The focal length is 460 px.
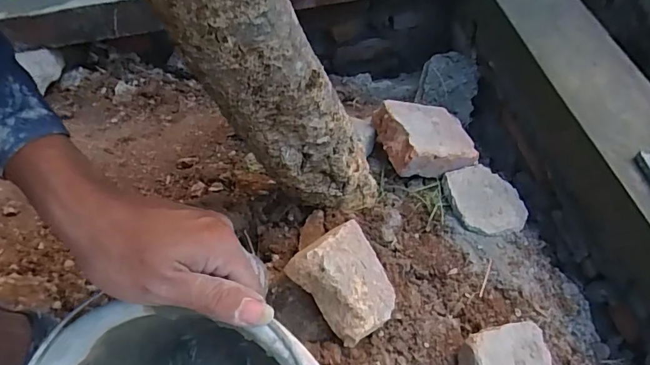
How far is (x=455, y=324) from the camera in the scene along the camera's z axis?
0.527 metres

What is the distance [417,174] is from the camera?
64.6 centimetres

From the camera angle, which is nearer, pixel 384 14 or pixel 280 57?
pixel 280 57

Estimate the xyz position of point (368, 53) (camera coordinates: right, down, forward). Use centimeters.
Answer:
(9.5, -28.4, 100.6)

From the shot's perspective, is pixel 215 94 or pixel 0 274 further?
pixel 0 274

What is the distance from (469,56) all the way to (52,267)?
74.9 centimetres

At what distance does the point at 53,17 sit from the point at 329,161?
2.022 feet

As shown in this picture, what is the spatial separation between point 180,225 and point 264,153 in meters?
0.188

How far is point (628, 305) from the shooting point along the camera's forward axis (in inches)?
22.54

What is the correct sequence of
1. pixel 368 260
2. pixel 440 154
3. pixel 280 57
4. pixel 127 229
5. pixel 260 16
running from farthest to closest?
pixel 440 154, pixel 368 260, pixel 280 57, pixel 260 16, pixel 127 229

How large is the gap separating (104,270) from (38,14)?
2.362ft

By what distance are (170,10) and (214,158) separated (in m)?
0.415

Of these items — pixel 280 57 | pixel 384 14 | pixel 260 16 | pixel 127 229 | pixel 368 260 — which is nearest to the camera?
pixel 127 229

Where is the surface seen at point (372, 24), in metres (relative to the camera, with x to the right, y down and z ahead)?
(0.101, -0.332, 0.964)

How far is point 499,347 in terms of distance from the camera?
18.39 inches

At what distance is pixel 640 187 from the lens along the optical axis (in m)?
0.519

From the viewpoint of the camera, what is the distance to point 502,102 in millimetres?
794

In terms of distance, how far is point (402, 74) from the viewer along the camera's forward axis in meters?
1.000

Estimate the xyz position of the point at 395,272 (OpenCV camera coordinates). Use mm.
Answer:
(82, 104, 528)

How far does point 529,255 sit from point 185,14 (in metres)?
0.512

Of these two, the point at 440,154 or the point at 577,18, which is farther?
the point at 577,18

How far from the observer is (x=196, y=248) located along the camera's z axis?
257 millimetres

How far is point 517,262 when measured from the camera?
1.946 ft
